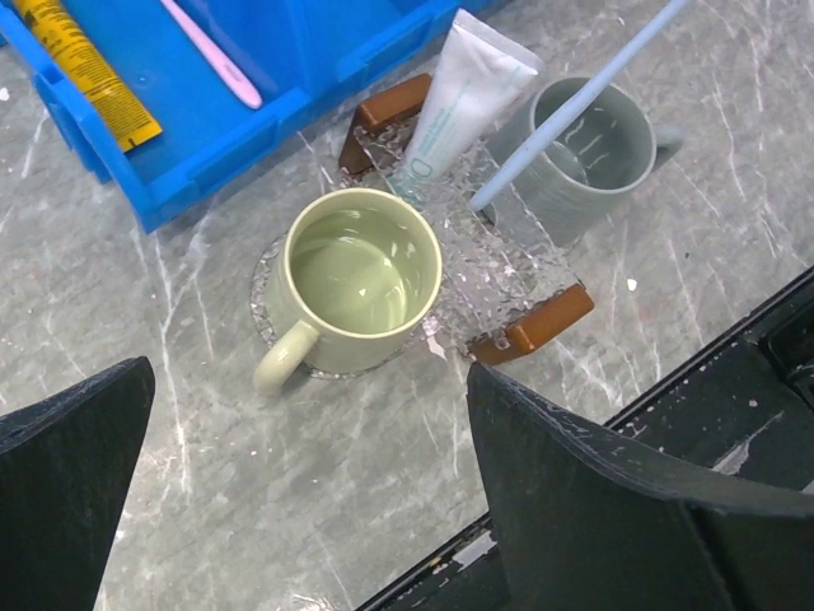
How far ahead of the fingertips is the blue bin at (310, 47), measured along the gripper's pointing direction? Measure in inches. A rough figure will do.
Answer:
Approximately 11 inches.
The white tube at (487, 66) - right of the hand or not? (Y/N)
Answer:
Y
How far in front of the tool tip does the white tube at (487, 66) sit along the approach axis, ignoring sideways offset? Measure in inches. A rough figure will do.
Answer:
7 inches in the pointing direction.
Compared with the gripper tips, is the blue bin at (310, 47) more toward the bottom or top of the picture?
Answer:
The blue bin at (310, 47) is closer to the top edge than the gripper tips.
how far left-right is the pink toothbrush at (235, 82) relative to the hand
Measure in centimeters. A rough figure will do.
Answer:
7 centimeters to the left.
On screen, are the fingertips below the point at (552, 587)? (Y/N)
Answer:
N.
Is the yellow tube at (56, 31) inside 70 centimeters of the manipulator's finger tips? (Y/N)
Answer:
Y
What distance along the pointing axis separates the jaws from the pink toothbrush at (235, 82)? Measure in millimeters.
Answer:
I'd say 316 millimeters.
